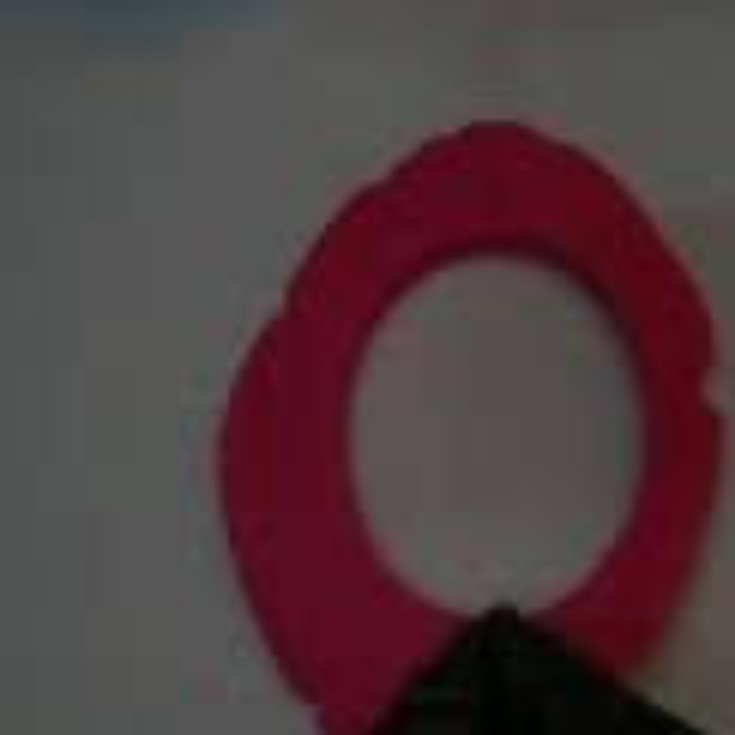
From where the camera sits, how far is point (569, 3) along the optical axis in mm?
175

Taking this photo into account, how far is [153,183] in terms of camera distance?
0.585 feet

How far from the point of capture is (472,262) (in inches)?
6.39

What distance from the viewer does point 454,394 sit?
15.5cm

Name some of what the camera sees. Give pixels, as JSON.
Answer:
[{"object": "ring", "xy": [292, 406]}]

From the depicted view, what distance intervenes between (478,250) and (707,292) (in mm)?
39

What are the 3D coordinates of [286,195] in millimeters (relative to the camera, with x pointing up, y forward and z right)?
(22, 172, -14)

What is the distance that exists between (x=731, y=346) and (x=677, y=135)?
0.03 meters

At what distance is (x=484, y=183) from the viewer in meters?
0.16

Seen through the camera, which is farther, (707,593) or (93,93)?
(93,93)

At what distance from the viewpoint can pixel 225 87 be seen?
0.18 m

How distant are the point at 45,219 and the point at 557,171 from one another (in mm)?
92

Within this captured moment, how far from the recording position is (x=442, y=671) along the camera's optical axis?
11.9 centimetres

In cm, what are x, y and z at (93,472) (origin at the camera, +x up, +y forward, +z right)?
(-1.3, 16.1, -4.5)

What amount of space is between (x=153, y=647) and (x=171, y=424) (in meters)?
0.03

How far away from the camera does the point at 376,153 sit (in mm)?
171
